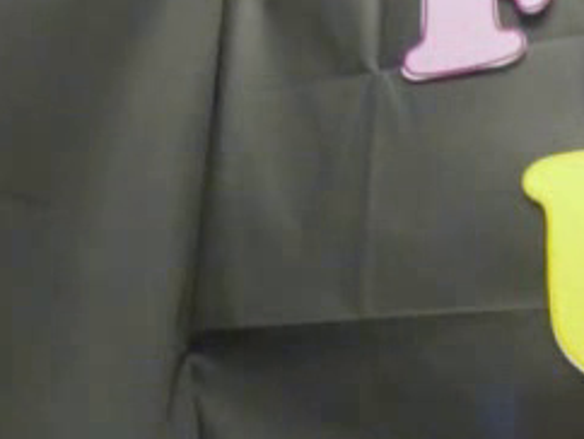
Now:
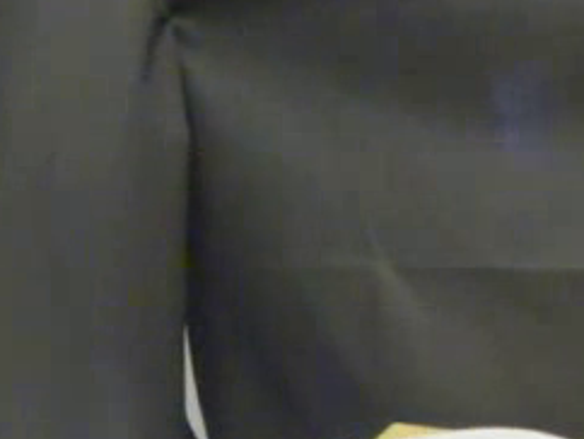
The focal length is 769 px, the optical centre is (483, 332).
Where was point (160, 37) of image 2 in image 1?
[180, 374]
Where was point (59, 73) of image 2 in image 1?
[90, 399]
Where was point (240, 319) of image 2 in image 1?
out of view
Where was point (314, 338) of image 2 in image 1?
out of view
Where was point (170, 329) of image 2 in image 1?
out of view
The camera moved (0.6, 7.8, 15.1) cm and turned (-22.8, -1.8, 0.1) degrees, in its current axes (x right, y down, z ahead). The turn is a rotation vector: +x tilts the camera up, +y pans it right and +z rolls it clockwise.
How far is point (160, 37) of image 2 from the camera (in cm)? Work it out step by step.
Same point in image 1: (180, 374)
Lens distortion: too large to triangulate
Depth ≈ 89.5 cm
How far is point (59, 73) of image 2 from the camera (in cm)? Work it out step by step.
Same point in image 1: (90, 399)
Lens distortion: too large to triangulate
Depth ≈ 77.1 cm
